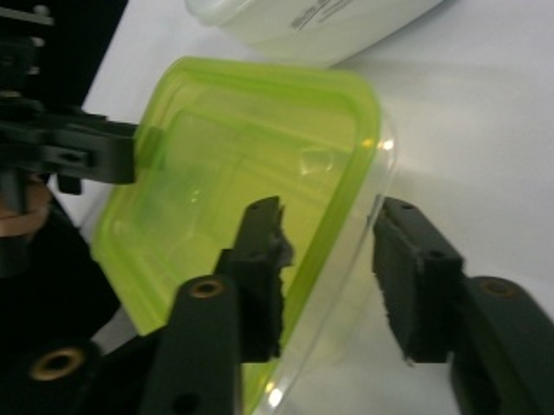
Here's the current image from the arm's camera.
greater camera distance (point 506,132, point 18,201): Point 18,201.
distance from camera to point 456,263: 6.9cm.
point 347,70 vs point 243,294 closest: Point 243,294.
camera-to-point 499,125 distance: 12.2cm.
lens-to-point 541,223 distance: 10.7cm.
